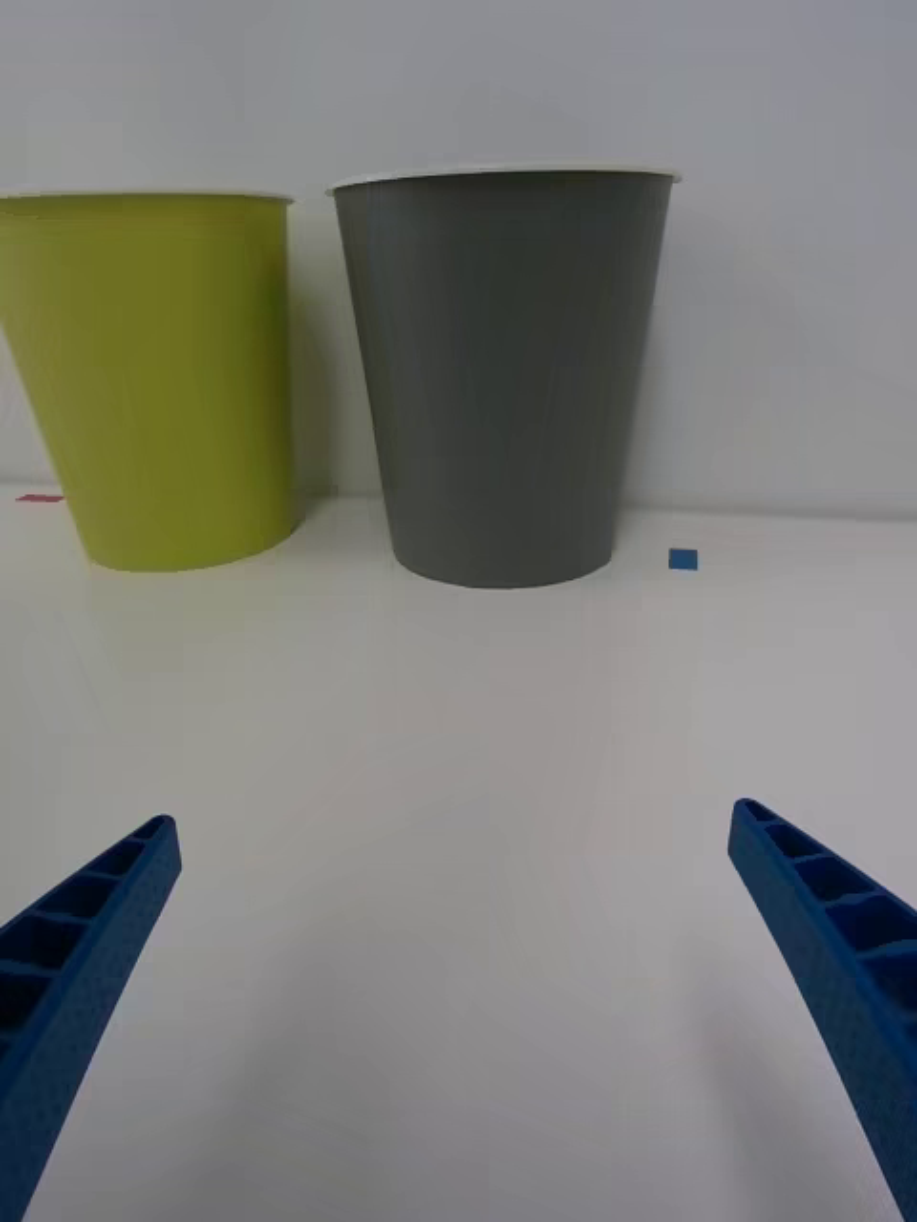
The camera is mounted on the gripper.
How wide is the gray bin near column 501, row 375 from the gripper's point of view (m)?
around 0.163 m
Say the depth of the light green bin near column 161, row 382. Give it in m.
around 0.453 m
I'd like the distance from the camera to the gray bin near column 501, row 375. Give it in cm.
around 40.3 cm
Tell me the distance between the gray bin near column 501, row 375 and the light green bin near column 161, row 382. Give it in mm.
around 210 mm
